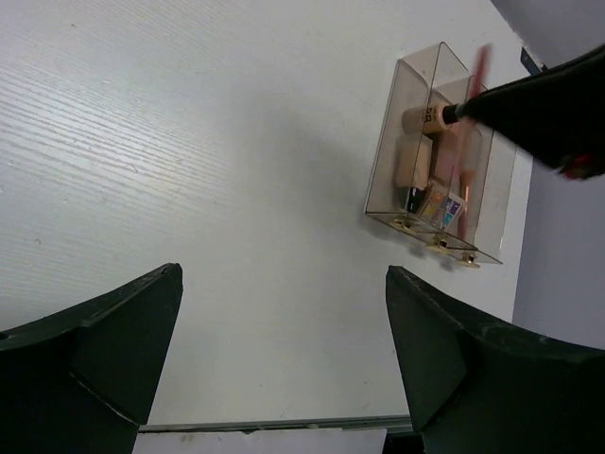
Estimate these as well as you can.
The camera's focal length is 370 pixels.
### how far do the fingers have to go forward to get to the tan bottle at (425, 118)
Looks like 331 mm.

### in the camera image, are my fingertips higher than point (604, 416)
Yes.

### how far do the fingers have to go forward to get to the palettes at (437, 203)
Looks like 266 mm.

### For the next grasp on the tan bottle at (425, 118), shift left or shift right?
Hmm, right.

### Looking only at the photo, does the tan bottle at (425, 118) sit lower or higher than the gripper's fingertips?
In the photo, the tan bottle at (425, 118) appears higher than the gripper's fingertips.

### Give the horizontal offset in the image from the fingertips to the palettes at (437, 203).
Approximately 196 mm right.

